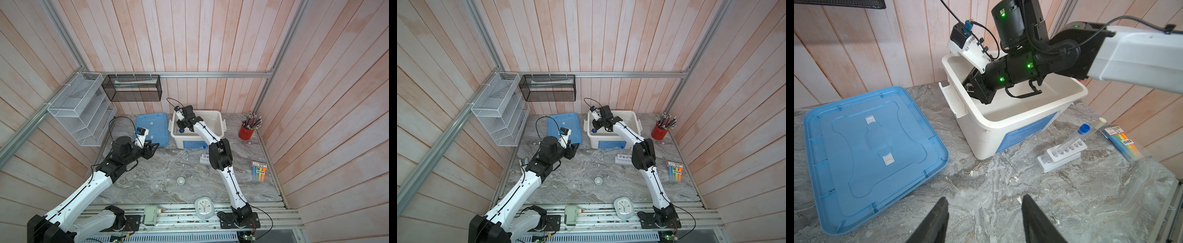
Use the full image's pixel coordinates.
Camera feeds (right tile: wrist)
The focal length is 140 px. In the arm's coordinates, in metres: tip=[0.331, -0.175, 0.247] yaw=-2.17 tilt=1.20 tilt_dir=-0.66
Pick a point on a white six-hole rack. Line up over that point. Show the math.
White six-hole rack: pixel (1061, 153)
Going straight down, the gripper lands at: (965, 238)
Gap right in the image ≈ 0.246 m
Gap up in the image ≈ 0.167 m
Image right, in the arm's axes = (cos(yaw), sin(yaw)) = (cos(-2.17), sin(-2.17)) = (-0.564, -0.826)
Image up, in the arm's axes = (-sin(yaw), cos(yaw)) = (0.826, -0.564)
Move = gap right × image right + gap up × image up = 0.246 × (-0.564, -0.826) + 0.167 × (0.826, -0.564) = (-0.001, -0.297) m
Goal = tip + move = (0.331, -0.175) + (-0.001, -0.297) = (0.330, -0.472) m
Distance to move = √((-0.001)² + (-0.297)²) = 0.297 m
Already lined up (within 0.02 m)? 0.297 ≥ 0.02, so no
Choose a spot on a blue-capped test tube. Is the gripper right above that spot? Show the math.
Blue-capped test tube: pixel (1083, 128)
Going straight down, the gripper lands at: (965, 238)
Gap right in the image ≈ 0.218 m
Gap up in the image ≈ 0.151 m
Image right, in the arm's axes = (cos(yaw), sin(yaw)) = (cos(-2.17), sin(-2.17)) = (-0.564, -0.826)
Image up, in the arm's axes = (-sin(yaw), cos(yaw)) = (0.826, -0.564)
Move = gap right × image right + gap up × image up = 0.218 × (-0.564, -0.826) + 0.151 × (0.826, -0.564) = (0.002, -0.265) m
Goal = tip + move = (0.331, -0.175) + (0.002, -0.265) = (0.333, -0.440) m
Distance to move = √(0.002² + (-0.265)²) = 0.265 m
Lined up (within 0.02 m)? 0.265 ≥ 0.02, so no
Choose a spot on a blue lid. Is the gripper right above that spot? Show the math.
Blue lid: pixel (868, 147)
Going straight down, the gripper lands at: (965, 238)
Gap right in the image ≈ -0.253 m
Gap up in the image ≈ 0.165 m
Image right, in the arm's axes = (cos(yaw), sin(yaw)) = (cos(-2.17), sin(-2.17)) = (-0.564, -0.826)
Image up, in the arm's axes = (-sin(yaw), cos(yaw)) = (0.826, -0.564)
Move = gap right × image right + gap up × image up = -0.253 × (-0.564, -0.826) + 0.165 × (0.826, -0.564) = (0.279, 0.116) m
Goal = tip + move = (0.331, -0.175) + (0.279, 0.116) = (0.610, -0.059) m
Distance to move = √(0.279² + 0.116²) = 0.302 m
Lined up (within 0.02 m)? 0.302 ≥ 0.02, so no
